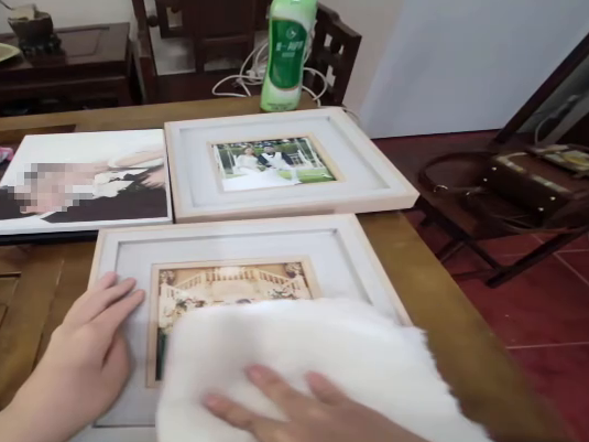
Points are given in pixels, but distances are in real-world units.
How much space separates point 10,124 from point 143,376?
69.9 cm

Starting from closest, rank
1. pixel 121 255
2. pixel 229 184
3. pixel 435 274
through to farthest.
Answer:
pixel 121 255, pixel 435 274, pixel 229 184

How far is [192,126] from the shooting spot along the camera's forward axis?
0.529 meters

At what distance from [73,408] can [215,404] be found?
0.088m

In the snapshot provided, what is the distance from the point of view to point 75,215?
1.088 ft

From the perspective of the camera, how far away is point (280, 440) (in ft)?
0.435

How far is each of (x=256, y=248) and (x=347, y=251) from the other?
0.082 metres

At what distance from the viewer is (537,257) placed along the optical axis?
4.401ft

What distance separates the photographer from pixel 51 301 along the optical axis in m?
0.275

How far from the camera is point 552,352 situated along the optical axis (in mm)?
1266

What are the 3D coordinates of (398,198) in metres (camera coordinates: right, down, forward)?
(0.104, -0.027, 0.437)

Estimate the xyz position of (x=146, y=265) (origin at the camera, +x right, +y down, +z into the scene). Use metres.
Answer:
(-0.135, 0.053, 0.307)

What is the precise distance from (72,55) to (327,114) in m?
0.897

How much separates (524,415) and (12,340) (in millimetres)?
404

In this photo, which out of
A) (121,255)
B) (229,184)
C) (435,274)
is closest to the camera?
(121,255)

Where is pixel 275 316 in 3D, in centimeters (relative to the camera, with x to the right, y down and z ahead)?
(-1.2, 8.9, 24.5)

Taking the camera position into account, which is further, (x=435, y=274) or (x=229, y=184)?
(x=229, y=184)

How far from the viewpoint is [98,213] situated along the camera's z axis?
339 millimetres

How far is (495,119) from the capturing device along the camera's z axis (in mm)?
1905

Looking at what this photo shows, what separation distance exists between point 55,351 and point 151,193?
255mm

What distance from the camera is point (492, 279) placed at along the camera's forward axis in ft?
4.489
